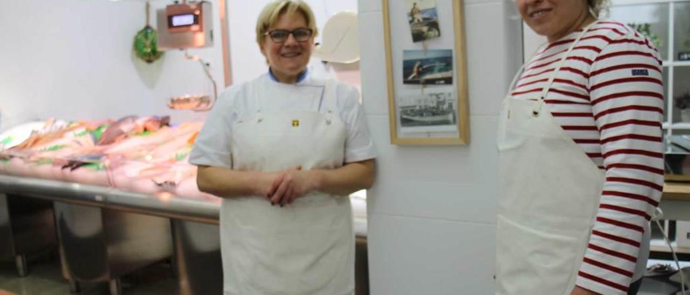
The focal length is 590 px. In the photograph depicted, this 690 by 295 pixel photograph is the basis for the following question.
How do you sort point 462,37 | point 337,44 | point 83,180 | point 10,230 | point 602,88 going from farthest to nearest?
point 10,230 > point 83,180 > point 337,44 > point 462,37 > point 602,88

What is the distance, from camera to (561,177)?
123cm

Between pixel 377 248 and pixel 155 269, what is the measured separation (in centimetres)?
280

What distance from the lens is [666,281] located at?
2.12m

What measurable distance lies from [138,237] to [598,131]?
3152 mm

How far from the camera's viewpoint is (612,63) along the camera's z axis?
3.67 ft

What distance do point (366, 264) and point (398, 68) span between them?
0.96 m

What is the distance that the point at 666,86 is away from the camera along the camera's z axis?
13.0ft

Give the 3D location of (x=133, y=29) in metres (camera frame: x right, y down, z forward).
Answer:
(-1.75, -0.98, 4.91)

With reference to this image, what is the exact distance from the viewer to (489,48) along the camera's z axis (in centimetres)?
180

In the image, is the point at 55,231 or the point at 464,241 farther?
the point at 55,231

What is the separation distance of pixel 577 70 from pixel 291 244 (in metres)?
1.08

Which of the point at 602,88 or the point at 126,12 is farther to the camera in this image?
the point at 126,12

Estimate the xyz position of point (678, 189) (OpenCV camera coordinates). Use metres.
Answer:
(1.06, 0.13, 1.88)

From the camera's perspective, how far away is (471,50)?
183 centimetres

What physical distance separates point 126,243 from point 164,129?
0.84m

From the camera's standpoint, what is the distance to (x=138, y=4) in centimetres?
491

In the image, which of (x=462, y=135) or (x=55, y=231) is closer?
(x=462, y=135)

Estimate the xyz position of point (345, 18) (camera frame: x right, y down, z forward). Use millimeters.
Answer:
(3, -544, 2494)

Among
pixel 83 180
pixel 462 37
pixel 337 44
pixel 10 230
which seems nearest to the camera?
pixel 462 37

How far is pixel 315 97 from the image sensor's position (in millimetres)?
1952

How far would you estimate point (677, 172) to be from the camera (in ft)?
6.45

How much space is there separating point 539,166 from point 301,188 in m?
0.78
